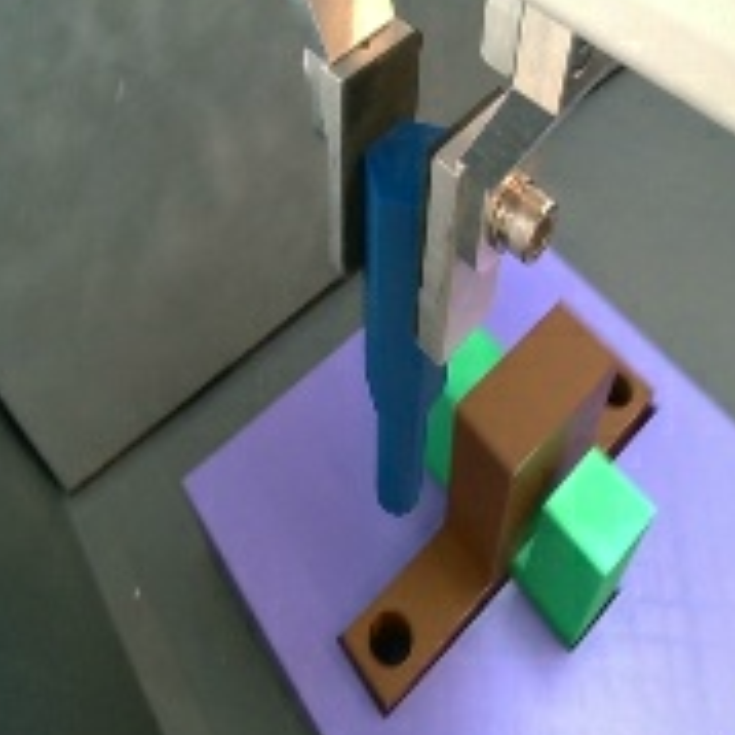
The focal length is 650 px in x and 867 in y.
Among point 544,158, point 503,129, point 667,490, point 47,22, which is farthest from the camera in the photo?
point 544,158

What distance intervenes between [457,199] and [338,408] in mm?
227

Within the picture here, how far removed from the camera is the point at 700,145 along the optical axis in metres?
0.510

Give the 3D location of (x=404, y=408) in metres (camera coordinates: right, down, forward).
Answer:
(0.010, 0.009, 0.174)

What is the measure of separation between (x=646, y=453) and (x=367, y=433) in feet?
0.456

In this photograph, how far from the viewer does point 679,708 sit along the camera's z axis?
0.258m

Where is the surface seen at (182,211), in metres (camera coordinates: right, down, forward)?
(-0.113, -0.071, 0.397)

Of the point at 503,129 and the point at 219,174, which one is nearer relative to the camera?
the point at 503,129

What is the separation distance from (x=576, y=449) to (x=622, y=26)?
0.208 meters

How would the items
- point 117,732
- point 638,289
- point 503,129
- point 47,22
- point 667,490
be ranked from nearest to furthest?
point 503,129 < point 117,732 < point 667,490 < point 47,22 < point 638,289

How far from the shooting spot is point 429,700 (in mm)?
264

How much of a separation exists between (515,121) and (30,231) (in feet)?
1.095

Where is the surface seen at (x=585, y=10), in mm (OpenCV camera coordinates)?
(24, -30, 72)

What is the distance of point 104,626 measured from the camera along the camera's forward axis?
12.98 inches

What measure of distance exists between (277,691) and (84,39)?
29.3cm

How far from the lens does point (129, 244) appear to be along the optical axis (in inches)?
15.15

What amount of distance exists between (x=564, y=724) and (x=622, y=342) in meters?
0.161

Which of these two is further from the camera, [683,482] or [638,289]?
[638,289]

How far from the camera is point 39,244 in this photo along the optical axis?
364 millimetres

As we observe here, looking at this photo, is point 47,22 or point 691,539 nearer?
point 691,539

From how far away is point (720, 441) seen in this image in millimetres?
318

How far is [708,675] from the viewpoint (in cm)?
26.4

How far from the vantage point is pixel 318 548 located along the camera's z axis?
0.300 meters
